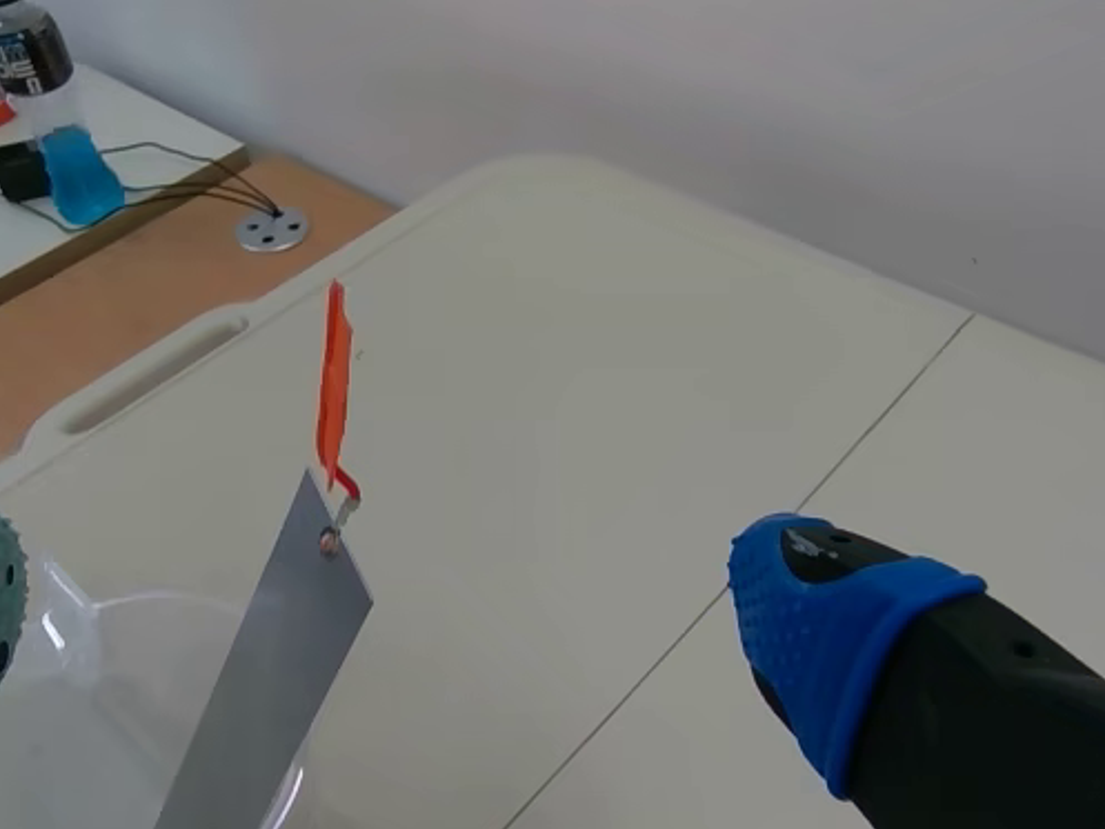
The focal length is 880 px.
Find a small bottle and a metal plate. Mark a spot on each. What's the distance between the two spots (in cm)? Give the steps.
Small bottle: at (23, 38), depth ≈ 75.5 cm
Metal plate: at (263, 232), depth ≈ 87.8 cm
Offset in the image plane ≈ 22.8 cm
Depth offset = 87.8 - 75.5 = 12.3 cm
Distance = sqrt(offset in the image plane^2 + depth offset^2) = sqrt(22.8^2 + 12.3^2) = 25.9 cm
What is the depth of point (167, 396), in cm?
40.8
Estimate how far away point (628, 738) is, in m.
0.292
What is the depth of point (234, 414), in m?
0.399
